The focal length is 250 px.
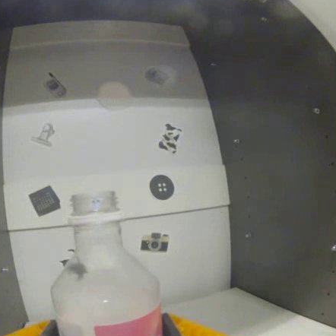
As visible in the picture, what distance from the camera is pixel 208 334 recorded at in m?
0.10

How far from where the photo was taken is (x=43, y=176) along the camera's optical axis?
33.8 centimetres

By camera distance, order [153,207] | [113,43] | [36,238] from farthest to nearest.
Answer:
[113,43] > [153,207] > [36,238]

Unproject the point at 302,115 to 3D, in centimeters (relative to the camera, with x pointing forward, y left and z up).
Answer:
(26.5, -17.3, 7.9)

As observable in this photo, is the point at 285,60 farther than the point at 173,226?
No

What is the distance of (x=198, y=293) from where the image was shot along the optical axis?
0.38m

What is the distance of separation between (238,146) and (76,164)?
0.889 ft

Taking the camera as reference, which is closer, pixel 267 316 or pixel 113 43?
pixel 267 316

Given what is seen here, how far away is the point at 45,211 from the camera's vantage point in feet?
1.06

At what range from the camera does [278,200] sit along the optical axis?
32.0 centimetres

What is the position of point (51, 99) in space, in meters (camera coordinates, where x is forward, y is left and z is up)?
(0.376, 0.198, 0.146)

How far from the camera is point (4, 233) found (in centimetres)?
27.6

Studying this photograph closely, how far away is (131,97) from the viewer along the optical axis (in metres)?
0.42

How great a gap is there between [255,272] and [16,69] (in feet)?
1.97

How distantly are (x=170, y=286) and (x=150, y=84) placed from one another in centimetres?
41.9

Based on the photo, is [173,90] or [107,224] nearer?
[107,224]

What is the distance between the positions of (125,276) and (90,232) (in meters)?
0.03

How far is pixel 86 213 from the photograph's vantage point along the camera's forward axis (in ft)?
0.36

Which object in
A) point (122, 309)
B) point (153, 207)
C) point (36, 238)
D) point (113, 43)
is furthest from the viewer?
point (113, 43)

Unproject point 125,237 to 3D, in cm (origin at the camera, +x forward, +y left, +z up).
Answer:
(35.6, 6.5, -12.3)

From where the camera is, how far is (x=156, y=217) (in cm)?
38.1

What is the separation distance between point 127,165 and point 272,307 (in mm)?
351

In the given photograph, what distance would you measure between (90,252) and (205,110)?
415mm
